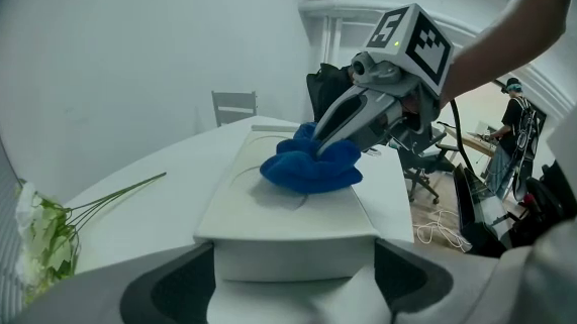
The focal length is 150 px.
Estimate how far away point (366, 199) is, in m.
0.254
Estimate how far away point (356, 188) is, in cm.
27.9
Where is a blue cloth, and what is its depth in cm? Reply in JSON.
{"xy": [295, 169], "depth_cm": 13.2}
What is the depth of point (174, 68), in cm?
76.3
